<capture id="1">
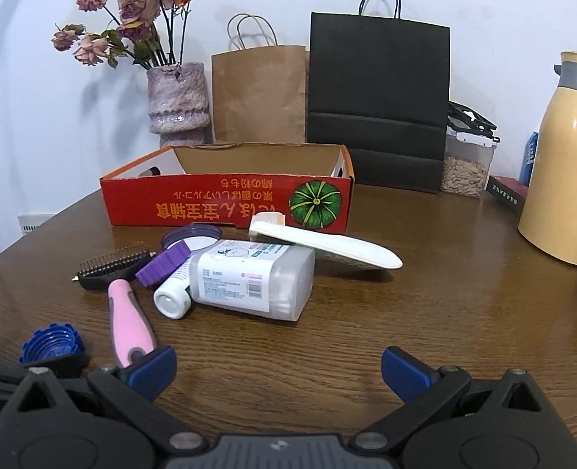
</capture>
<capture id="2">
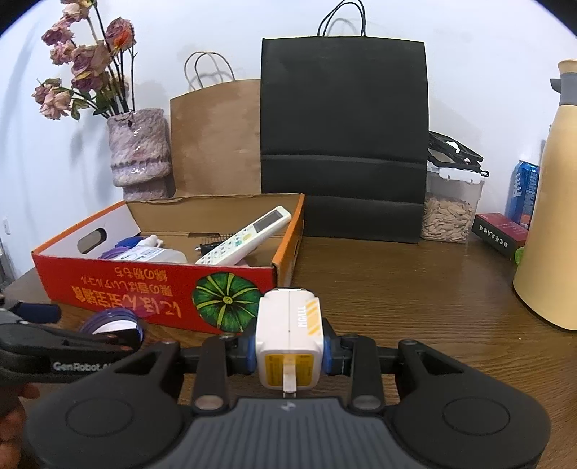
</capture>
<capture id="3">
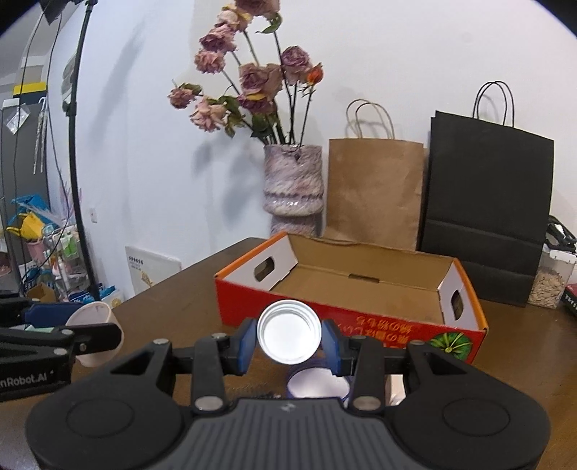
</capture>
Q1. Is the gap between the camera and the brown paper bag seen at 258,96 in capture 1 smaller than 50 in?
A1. yes

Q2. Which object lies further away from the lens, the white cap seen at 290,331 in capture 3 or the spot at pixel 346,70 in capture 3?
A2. the spot at pixel 346,70 in capture 3

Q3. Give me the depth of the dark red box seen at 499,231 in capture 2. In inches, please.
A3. 13.9 in

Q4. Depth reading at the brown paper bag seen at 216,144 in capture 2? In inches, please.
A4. 17.0 in

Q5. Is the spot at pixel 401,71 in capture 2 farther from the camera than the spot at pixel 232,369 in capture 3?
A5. yes

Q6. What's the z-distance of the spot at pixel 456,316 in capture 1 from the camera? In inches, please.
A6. 9.2 in

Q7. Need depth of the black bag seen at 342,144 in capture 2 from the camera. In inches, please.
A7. 14.0 in

